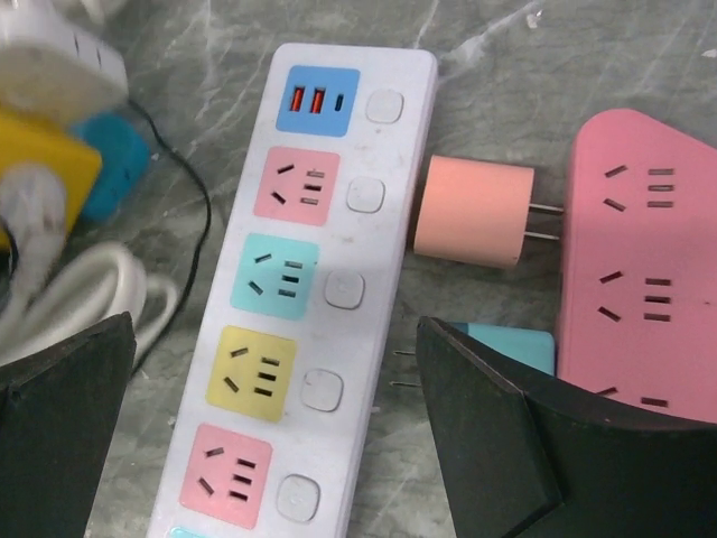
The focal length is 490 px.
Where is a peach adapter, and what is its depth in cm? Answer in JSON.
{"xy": [478, 207], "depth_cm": 19.5}
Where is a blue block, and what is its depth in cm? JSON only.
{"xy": [333, 81], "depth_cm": 22.3}
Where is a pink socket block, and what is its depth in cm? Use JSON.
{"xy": [227, 470], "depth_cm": 19.6}
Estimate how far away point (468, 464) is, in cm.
10.5
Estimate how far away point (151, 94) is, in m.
0.285
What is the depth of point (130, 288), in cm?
20.6
